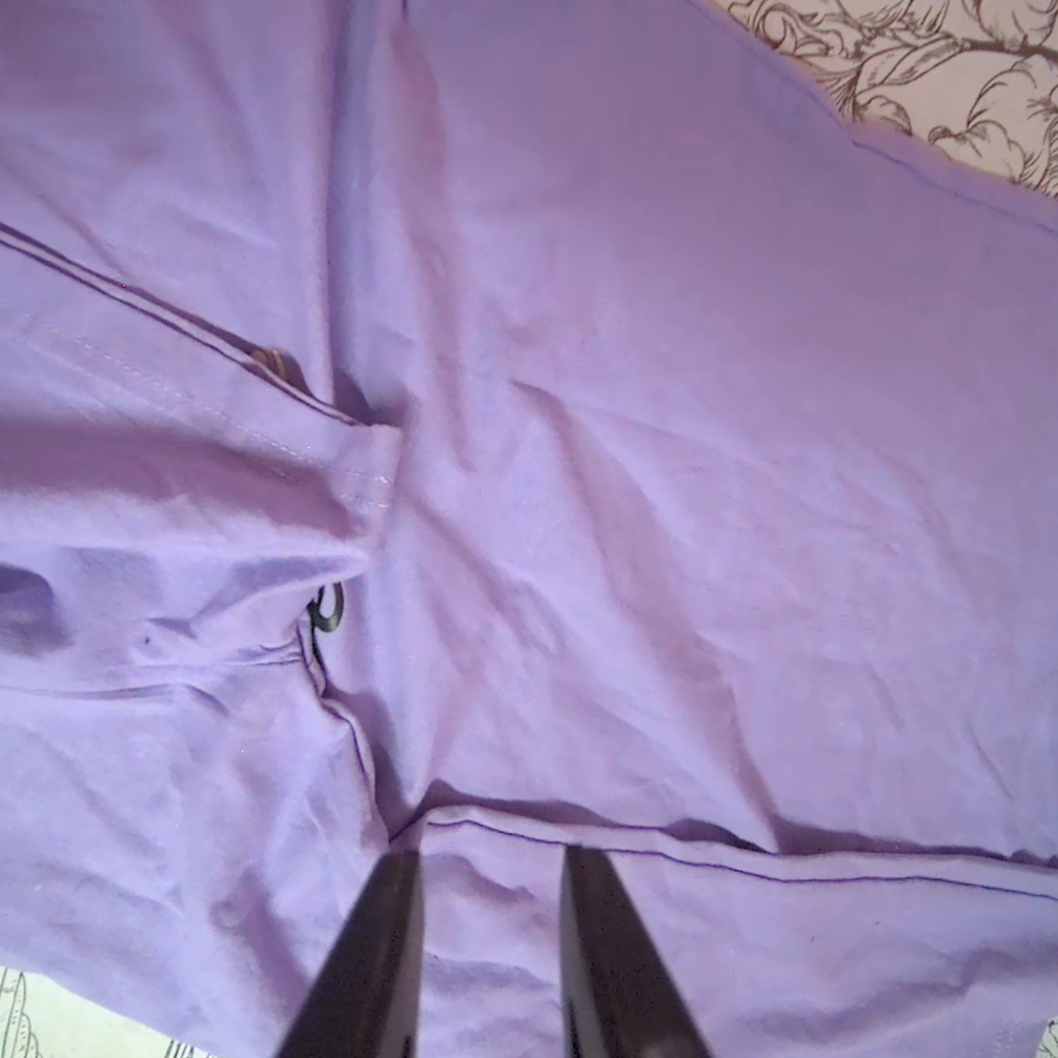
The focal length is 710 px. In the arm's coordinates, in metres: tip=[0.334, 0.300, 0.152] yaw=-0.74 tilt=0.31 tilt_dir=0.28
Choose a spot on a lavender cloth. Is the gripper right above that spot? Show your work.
Lavender cloth: at (856, 492)
Spot straight below the gripper: (427, 568)
Offset right in the image ≈ 0.152 m
Offset up in the image ≈ 0.019 m
Image right, in the arm's axes = (cos(yaw), sin(yaw)) = (cos(-0.74), sin(-0.74)) = (0.738, -0.674)
Image up, in the arm's axes = (-sin(yaw), cos(yaw)) = (0.674, 0.738)
Move = offset right · image right + offset up · image up = 0.152 · (0.738, -0.674) + 0.019 · (0.674, 0.738) = (0.125, -0.088) m
Goal = tip + move = (0.334, 0.300) + (0.125, -0.088) = (0.459, 0.212) m
Length of the move = √(0.125² + (-0.088)²) = 0.153 m
Lined up (within 0.02 m)? 0.153 ≥ 0.02, so no
